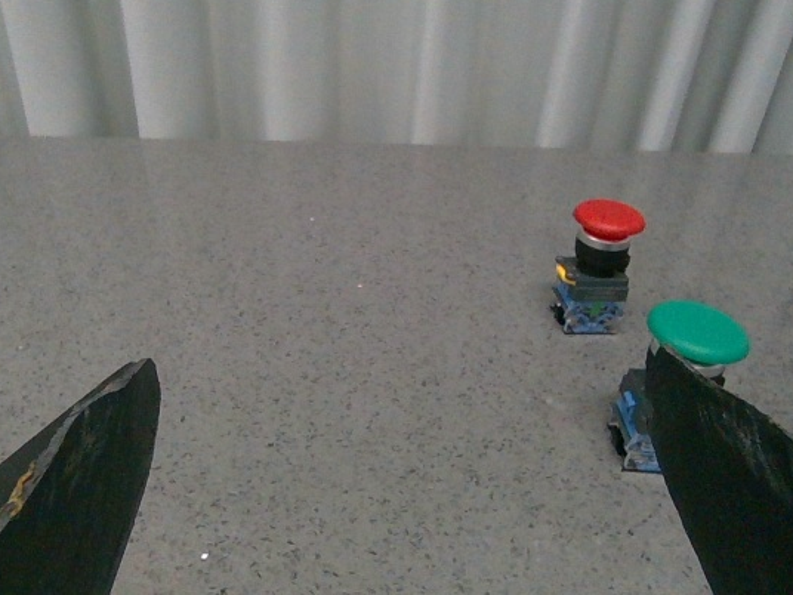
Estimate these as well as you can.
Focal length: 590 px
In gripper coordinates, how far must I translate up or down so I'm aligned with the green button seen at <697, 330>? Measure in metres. Down by 0.087 metres.
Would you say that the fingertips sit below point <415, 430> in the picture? Nope.
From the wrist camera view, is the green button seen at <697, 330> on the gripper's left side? Nope.
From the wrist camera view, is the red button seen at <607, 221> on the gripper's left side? Nope.
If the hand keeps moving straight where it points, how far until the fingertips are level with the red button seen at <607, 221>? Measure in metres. 0.211 metres.
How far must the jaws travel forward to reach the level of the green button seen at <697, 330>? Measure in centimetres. 11.7 centimetres.
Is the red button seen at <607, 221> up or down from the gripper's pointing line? Down.
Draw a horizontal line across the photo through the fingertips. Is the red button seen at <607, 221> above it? Yep.
